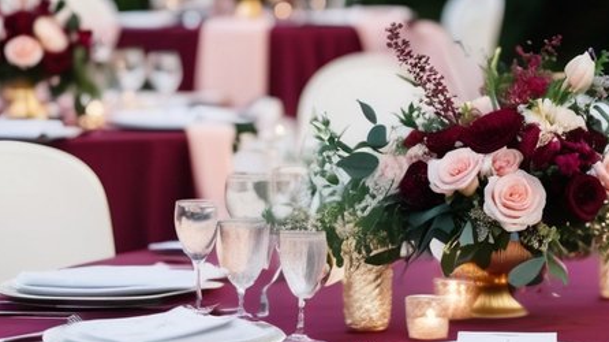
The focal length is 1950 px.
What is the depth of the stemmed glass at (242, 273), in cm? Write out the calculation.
Edge pixels: (246, 219), (240, 317)
Actual size ≈ 14.4 cm
Apparent size = sqrt((246 - 240)^2 + (317 - 219)^2) = 98 px
Depth = focal length * actual size / apparent size = 1950 * 14.4 / 98 = 286.5 cm
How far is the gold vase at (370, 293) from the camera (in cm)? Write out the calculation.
Edge pixels: (364, 263), (364, 333)
Actual size ≈ 11.0 cm
Apparent size = 333 - 263 = 70 px
Depth = focal length * actual size / apparent size = 1950 * 11.0 / 70 = 306.4 cm
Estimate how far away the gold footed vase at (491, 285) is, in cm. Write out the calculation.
Edge pixels: (510, 241), (510, 319)
Actual size ≈ 12.8 cm
Apparent size = 319 - 241 = 78 px
Depth = focal length * actual size / apparent size = 1950 * 12.8 / 78 = 320.0 cm
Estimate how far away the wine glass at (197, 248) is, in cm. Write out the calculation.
Edge pixels: (197, 199), (197, 309)
Actual size ≈ 16.8 cm
Apparent size = 309 - 199 = 110 px
Depth = focal length * actual size / apparent size = 1950 * 16.8 / 110 = 297.8 cm
